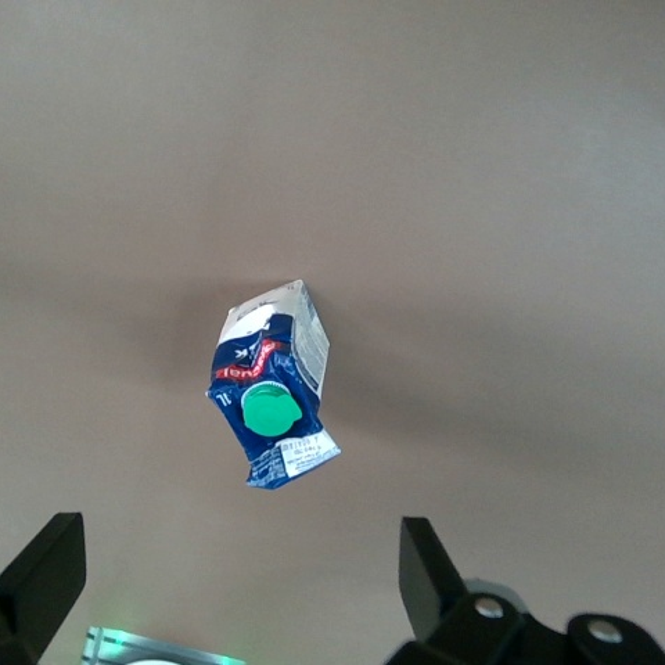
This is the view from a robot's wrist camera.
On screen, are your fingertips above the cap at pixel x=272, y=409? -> no
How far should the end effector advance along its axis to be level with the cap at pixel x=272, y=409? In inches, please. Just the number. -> 6.0
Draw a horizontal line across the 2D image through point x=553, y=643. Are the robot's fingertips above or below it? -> above
